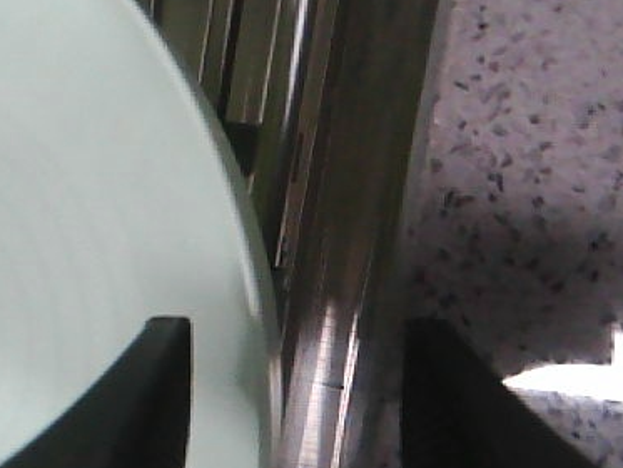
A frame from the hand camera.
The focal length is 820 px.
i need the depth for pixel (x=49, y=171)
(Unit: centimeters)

Maybe 14.5cm.

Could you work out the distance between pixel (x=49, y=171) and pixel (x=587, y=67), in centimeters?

Estimated: 9.3cm.

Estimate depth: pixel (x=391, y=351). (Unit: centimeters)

Its depth is about 14.0cm.

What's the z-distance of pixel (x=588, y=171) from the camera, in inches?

Depth: 5.2in.

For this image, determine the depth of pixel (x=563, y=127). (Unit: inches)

Roughly 5.1in.

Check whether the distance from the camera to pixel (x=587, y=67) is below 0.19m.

yep

